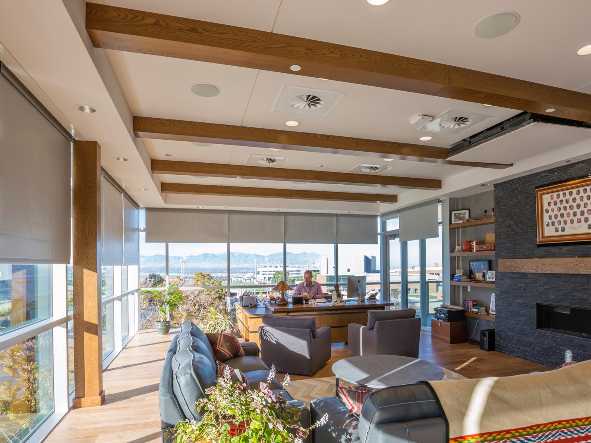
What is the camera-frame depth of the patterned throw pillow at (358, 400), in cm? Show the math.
Opposite edges: (336, 389), (379, 389)
True size parallel to the image plane ≈ 25.2 cm
Size in the image = 379 - 336 = 43 px
Focal length ≈ 380 px
Depth = focal length · true size / size in the image = 380 · 25.2 / 43 = 222.7 cm
